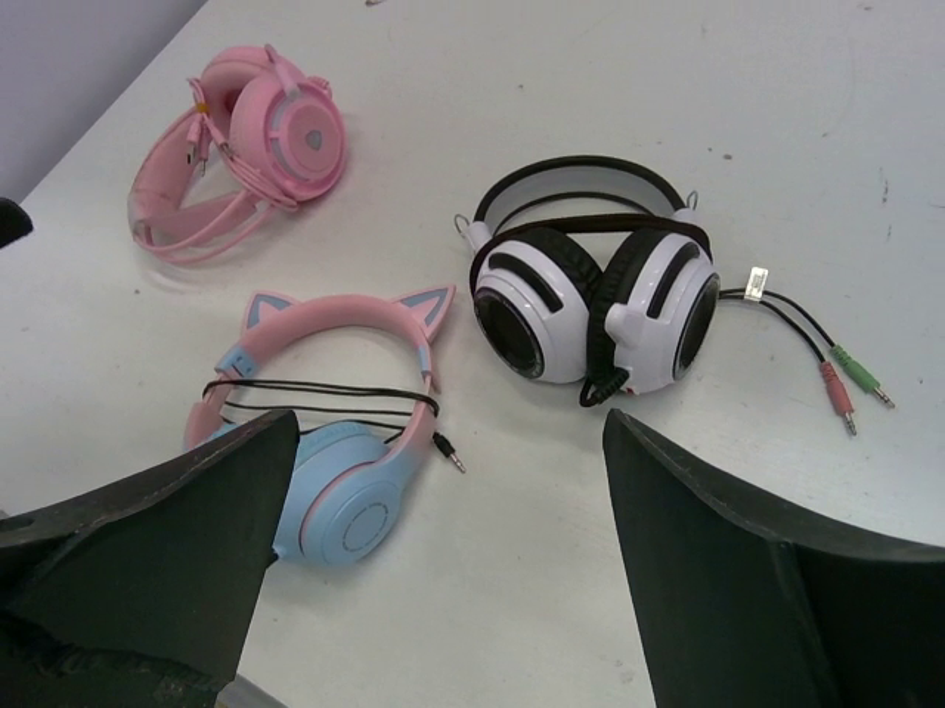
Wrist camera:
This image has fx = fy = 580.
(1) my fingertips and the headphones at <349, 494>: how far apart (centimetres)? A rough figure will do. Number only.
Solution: 19
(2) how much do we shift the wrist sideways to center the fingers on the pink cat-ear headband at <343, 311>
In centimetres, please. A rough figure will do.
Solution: left 10
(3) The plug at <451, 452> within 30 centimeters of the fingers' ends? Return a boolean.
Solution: true
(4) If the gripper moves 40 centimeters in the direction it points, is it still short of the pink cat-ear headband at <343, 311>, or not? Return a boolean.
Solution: false
